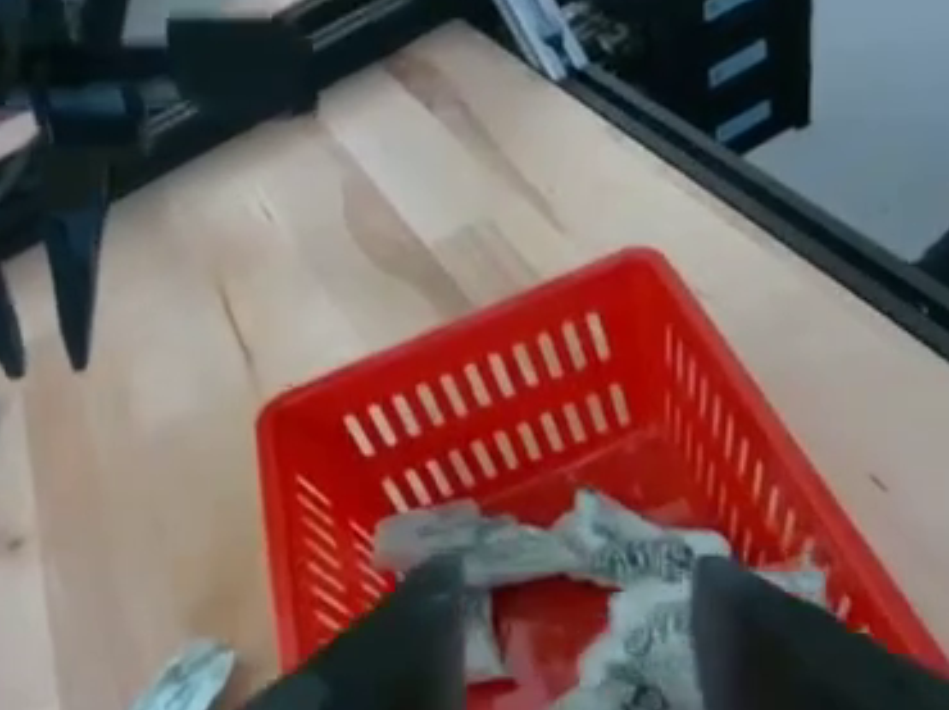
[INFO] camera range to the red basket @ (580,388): 23 cm
